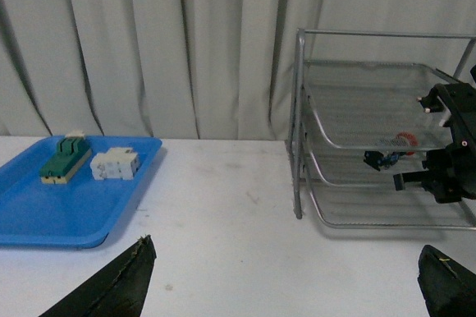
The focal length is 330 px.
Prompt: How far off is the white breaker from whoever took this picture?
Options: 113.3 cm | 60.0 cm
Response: 60.0 cm

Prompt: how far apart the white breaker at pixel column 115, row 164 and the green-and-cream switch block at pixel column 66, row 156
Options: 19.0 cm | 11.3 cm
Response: 11.3 cm

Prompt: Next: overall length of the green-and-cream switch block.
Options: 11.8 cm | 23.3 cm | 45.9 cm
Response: 11.8 cm

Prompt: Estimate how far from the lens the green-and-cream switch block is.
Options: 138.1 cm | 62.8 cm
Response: 62.8 cm

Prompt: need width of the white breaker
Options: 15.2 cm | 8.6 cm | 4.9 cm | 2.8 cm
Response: 8.6 cm

